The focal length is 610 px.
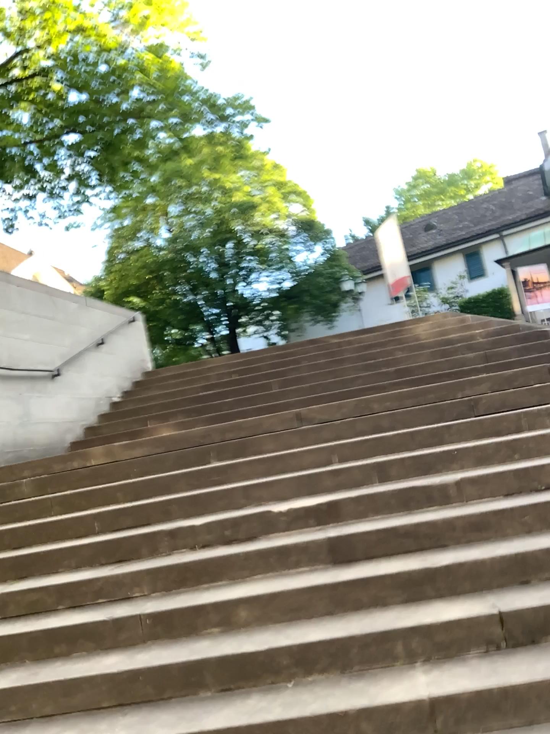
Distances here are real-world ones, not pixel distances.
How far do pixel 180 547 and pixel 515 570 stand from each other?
1819mm

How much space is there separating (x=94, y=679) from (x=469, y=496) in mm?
2146

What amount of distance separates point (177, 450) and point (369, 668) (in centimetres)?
270

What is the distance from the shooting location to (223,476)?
430 cm

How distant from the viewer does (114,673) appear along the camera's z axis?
2.70 m

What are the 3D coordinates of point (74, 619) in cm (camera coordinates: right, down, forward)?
(-99, 129, 305)

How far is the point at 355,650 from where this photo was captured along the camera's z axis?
8.33 ft

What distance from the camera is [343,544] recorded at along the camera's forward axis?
329cm

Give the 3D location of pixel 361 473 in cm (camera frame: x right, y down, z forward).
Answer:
(57, 74, 398)

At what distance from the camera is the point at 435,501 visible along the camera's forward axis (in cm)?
350

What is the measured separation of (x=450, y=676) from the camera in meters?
2.31

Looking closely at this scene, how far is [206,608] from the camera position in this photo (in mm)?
3014

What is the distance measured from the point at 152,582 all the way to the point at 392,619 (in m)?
1.32

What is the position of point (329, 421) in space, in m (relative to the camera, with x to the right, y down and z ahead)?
(0.43, 0.49, 4.78)

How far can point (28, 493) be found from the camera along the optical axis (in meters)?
4.55

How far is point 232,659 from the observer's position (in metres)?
2.64
